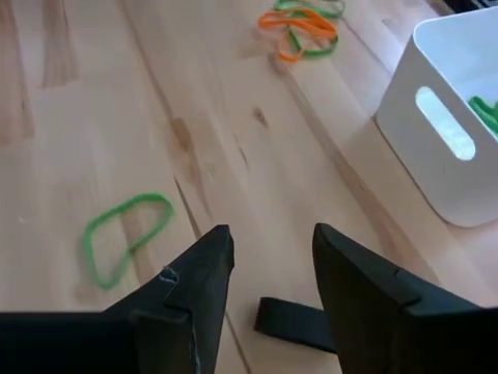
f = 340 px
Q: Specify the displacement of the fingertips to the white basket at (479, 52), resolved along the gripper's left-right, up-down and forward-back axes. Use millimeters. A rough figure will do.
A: right by 191 mm, up by 61 mm, forward by 216 mm
